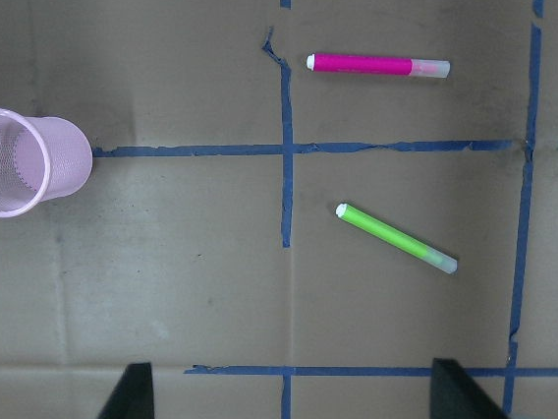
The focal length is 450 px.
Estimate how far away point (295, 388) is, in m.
0.50
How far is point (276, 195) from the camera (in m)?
0.47
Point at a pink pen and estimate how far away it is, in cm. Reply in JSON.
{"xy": [322, 63], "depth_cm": 43.3}
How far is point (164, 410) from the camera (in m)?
0.51
